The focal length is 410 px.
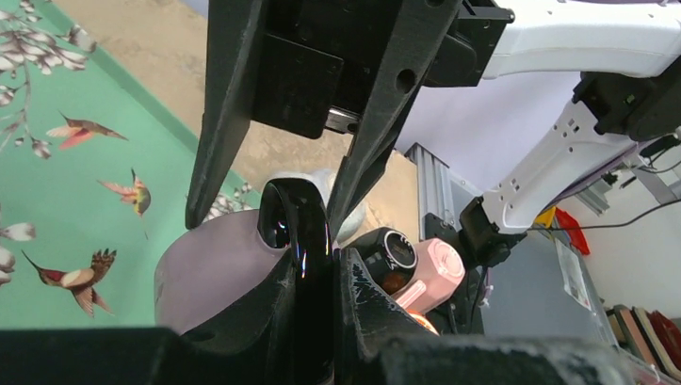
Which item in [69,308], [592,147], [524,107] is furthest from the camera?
[524,107]

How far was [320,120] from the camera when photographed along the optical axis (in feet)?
0.675

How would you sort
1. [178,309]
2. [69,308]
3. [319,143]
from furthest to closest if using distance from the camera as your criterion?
[319,143] → [69,308] → [178,309]

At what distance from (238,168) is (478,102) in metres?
0.497

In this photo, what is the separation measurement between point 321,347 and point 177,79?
526mm

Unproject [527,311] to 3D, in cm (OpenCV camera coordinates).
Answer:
(34.6, 21.9, 73.9)

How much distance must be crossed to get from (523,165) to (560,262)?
571 millimetres

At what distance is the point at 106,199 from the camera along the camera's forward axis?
0.393 m

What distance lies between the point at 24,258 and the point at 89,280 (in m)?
0.049

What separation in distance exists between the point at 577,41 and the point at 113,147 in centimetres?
44.6

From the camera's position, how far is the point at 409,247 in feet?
1.505

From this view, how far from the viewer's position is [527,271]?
0.831 meters

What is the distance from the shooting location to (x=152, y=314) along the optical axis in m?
0.357

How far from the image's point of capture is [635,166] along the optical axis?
80.6 cm

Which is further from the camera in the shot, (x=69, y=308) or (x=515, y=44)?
(x=69, y=308)

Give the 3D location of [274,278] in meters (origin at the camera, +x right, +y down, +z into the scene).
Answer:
(-0.018, 0.024, 0.114)

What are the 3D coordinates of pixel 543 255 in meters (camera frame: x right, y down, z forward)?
(0.470, 0.145, 0.923)

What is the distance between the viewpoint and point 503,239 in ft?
1.839

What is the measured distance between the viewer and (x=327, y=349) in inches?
4.82

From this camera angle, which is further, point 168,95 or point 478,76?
point 168,95

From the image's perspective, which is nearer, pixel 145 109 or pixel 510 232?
pixel 145 109

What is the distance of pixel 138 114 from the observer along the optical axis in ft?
1.561

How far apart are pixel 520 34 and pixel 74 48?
485 millimetres
